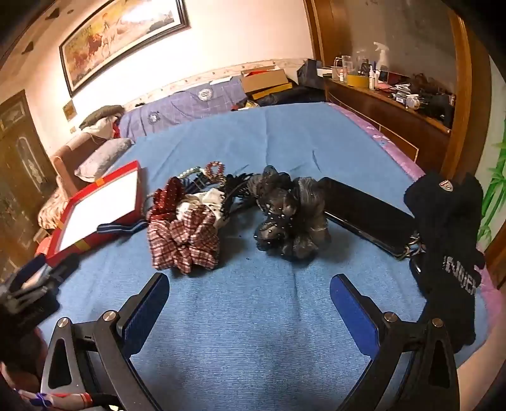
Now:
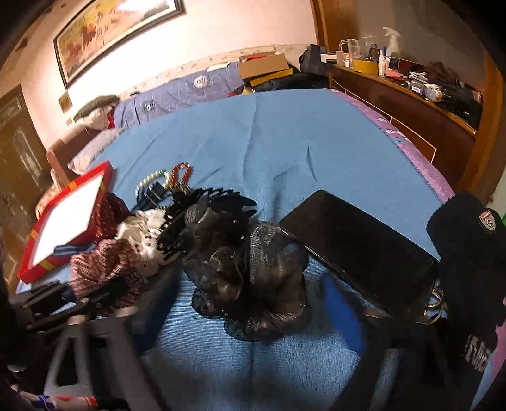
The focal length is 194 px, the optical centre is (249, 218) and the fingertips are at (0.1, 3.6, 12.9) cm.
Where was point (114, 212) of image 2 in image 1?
[177, 191]
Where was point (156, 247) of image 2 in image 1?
[220, 210]
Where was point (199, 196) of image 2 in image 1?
[246, 178]
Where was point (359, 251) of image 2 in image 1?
[359, 213]
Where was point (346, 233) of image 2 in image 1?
[348, 202]
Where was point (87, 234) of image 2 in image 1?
[132, 215]
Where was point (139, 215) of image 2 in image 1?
[189, 196]
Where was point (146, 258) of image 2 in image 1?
[216, 219]
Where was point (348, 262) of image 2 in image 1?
[355, 219]
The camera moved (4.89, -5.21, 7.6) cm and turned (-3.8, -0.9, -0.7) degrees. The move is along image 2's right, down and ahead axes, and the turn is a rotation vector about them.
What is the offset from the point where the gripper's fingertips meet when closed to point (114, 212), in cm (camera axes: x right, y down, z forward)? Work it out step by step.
Same point in image 1: (177, 191)
Lens distortion: too large to triangulate
Depth ≈ 17.7 cm
Right of the camera ≈ -14.9 cm
Down from the camera ≈ -0.6 cm
Offset = (right, down, depth) - fingertips = (-14.9, -0.6, 17.7) - (0.1, 3.6, 12.9) = (-15.0, -4.2, 4.8) cm
Is that point where the fingertips would close? no
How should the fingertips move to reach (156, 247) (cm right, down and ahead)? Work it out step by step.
Same point in image 1: (220, 210)
Lens distortion: too large to triangulate
Depth ≈ 16.2 cm
Right of the camera ≈ -8.6 cm
Down from the camera ≈ 2.6 cm
Offset = (right, down, depth) - fingertips = (-8.6, 2.6, 16.2) - (0.1, 3.6, 12.9) = (-8.7, -1.0, 3.3) cm
Is that point where the fingertips would close? no
